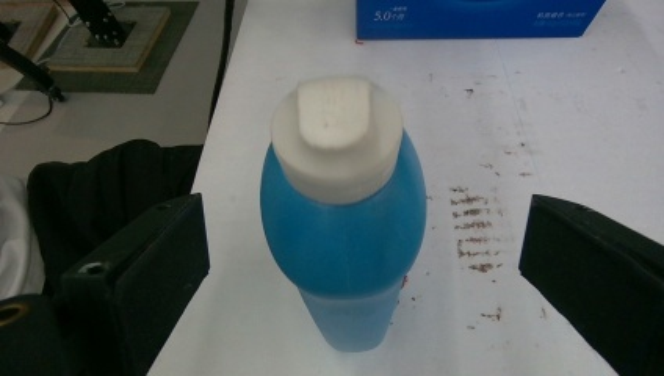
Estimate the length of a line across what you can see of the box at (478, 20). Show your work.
True span ≈ 24.4 cm
Edge pixels: (356, 20), (592, 20)
Span in pixels = 592 − 356 = 236 px
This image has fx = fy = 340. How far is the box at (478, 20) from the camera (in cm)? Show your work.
Depth = focal length × true span ÷ span in pixels = 340 × 24.4 ÷ 236 = 35.2 cm
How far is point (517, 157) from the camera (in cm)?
29.4
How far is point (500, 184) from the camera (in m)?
0.282
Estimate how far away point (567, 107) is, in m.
0.319
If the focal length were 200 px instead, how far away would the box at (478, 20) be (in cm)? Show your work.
Depth = focal length × true span ÷ span in pixels = 200 × 24.4 ÷ 236 = 20.7 cm
